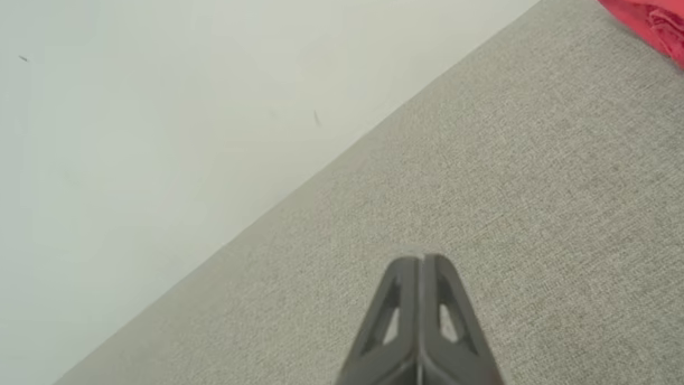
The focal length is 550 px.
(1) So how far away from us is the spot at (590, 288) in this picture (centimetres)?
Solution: About 19.0 cm.
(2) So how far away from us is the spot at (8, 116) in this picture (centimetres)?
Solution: About 67.3 cm.
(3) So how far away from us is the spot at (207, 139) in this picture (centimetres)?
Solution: About 67.5 cm.
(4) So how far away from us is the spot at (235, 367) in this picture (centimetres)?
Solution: About 32.7 cm.
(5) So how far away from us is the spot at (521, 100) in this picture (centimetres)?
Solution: About 31.8 cm.
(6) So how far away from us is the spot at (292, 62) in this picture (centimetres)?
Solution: About 63.2 cm.
